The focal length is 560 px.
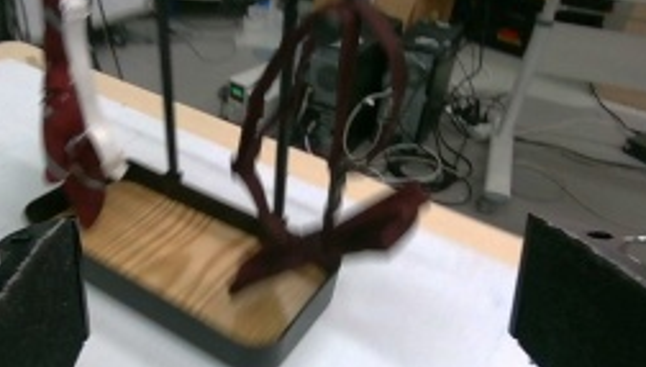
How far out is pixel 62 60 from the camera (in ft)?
1.078

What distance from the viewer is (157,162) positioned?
46.8 cm

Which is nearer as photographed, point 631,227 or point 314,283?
point 314,283

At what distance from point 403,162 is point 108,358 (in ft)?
5.139

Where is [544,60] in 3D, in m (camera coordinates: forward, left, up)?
(1.807, -0.649, 0.363)

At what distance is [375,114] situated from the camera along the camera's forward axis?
180.1cm

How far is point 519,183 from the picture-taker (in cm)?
182.9

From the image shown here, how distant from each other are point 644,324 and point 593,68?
1890mm

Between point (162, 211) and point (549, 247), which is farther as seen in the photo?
point (162, 211)

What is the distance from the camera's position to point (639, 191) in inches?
73.98

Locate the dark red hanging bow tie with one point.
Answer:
(331, 232)

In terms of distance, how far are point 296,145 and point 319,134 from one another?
7.6 cm

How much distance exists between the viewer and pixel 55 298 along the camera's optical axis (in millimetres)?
81

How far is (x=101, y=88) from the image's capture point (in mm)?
612

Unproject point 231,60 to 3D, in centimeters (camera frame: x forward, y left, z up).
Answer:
(244.1, 40.3, 53.5)

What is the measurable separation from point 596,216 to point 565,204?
86mm

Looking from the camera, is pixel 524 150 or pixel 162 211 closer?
pixel 162 211

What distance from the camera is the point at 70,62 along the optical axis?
32.4 cm
